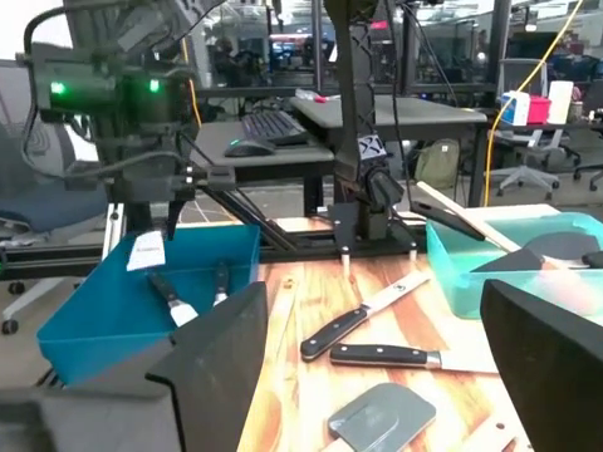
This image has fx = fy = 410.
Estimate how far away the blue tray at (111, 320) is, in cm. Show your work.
Physical size ~ 29.5 cm
Opposite edges: (40, 349), (250, 226)
Apparent size = sqrt((250 - 40)**2 + (349 - 226)**2) = 243 px
Depth = focal length * physical size / apparent size = 410 * 29.5 / 243 = 49.8 cm
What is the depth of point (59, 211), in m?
1.85
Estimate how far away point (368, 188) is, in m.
0.61
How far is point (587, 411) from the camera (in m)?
0.07
